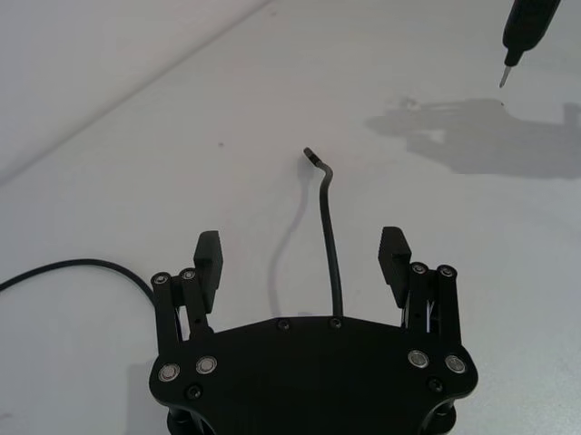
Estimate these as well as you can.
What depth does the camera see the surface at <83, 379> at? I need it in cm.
approx. 23.0 cm
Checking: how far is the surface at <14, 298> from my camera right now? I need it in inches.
approx. 10.9 in
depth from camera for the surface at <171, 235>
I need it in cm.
approx. 29.5 cm
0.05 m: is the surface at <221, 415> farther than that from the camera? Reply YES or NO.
YES
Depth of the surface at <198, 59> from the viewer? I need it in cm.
approx. 45.4 cm
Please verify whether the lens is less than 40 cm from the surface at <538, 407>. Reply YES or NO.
YES
